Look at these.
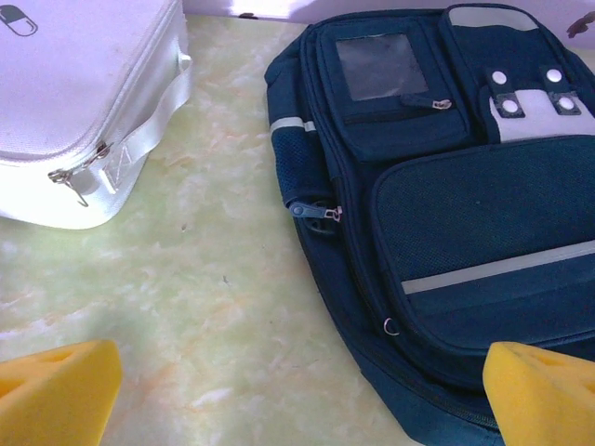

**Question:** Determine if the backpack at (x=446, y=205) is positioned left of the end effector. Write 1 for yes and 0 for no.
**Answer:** 0

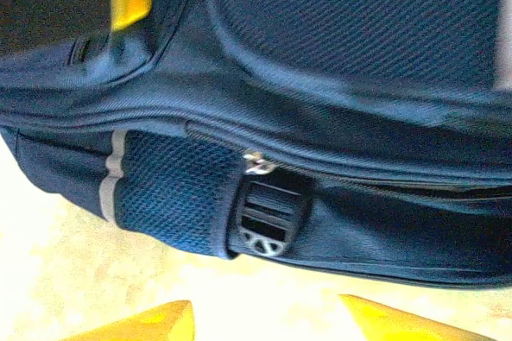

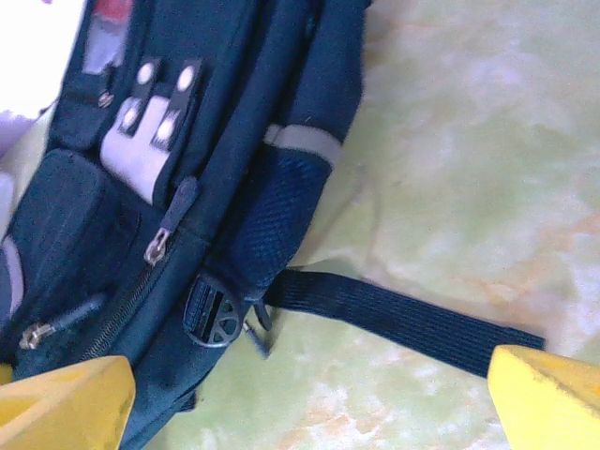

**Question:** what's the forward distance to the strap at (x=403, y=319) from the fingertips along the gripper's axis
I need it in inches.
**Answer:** Close to 3.2 inches.

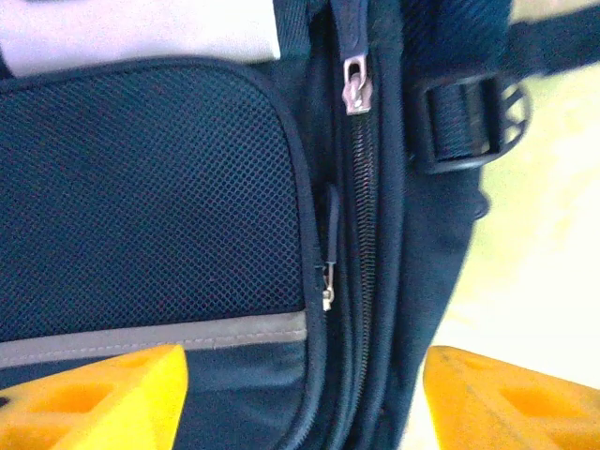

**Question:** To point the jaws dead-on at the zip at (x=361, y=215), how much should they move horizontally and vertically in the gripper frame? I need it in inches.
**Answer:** About 0.8 inches to the right and 0.5 inches up.

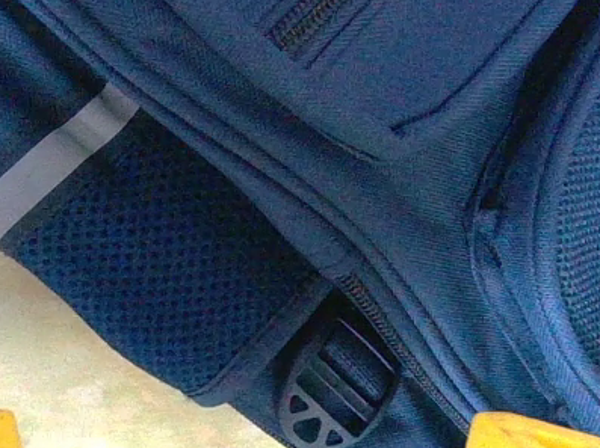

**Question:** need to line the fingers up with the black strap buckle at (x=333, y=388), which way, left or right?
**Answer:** Hmm, right.

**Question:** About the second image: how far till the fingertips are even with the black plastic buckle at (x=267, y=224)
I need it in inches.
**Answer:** Something like 2.5 inches.

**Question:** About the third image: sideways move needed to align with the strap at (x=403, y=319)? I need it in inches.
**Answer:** I'd say 2.0 inches to the right.

